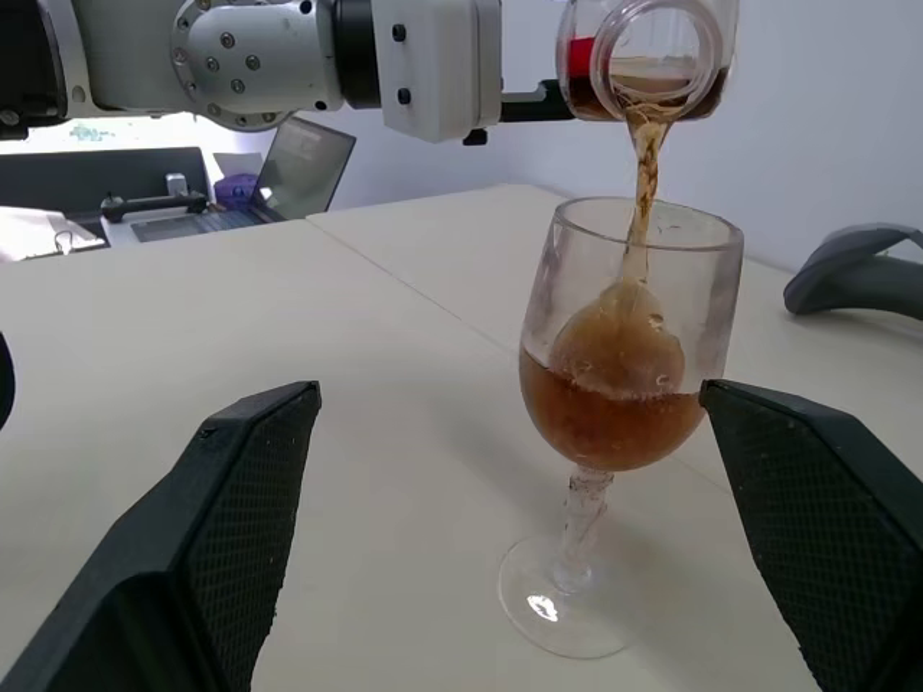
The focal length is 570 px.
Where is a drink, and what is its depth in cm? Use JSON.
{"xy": [607, 433], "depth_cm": 17.6}
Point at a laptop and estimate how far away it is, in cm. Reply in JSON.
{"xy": [309, 154], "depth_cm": 98.4}
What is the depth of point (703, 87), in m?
0.162
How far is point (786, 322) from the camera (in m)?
0.505
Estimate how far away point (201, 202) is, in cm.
104.1
